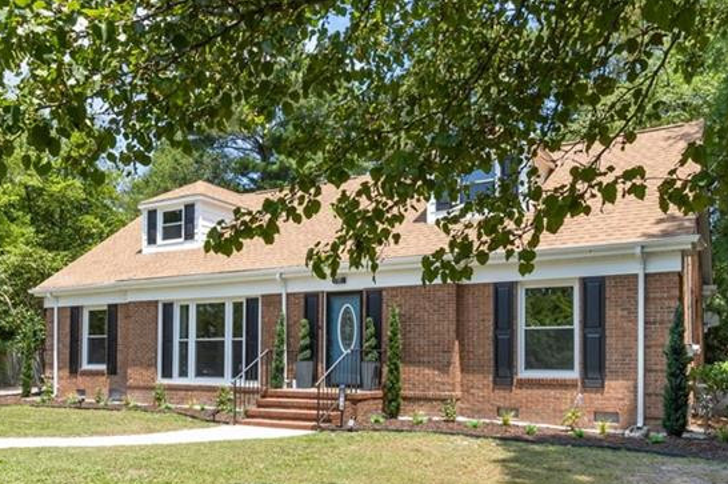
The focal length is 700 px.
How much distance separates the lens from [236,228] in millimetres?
4313

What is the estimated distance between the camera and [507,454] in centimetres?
947

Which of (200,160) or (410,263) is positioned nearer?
(410,263)

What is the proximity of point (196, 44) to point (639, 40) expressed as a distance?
240 cm

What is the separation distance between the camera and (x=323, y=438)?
1115 cm

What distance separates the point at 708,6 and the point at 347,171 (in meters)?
2.47

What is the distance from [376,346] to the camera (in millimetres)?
13977

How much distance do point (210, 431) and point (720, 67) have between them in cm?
1403

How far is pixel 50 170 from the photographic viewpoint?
3485 millimetres

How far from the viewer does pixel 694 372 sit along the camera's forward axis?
11.1 m

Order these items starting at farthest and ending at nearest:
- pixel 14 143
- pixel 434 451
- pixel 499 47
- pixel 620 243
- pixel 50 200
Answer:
pixel 50 200, pixel 620 243, pixel 434 451, pixel 499 47, pixel 14 143

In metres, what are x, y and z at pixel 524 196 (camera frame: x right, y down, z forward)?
(0.97, -0.26, 4.28)

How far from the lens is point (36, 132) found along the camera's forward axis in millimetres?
3244

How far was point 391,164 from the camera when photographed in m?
3.78

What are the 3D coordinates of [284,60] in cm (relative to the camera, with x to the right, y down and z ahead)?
(-47, -104, 417)

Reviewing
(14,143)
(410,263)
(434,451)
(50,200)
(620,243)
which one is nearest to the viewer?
(14,143)

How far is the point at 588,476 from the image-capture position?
26.0 feet

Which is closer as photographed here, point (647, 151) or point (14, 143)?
point (14, 143)

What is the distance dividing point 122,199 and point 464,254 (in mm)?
34067

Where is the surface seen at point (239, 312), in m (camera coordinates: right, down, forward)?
(-2.94, 1.69, 16.32)

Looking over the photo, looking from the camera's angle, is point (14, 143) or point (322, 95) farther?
point (322, 95)

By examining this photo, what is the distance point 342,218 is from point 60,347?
55.4 feet

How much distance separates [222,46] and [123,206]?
3380cm
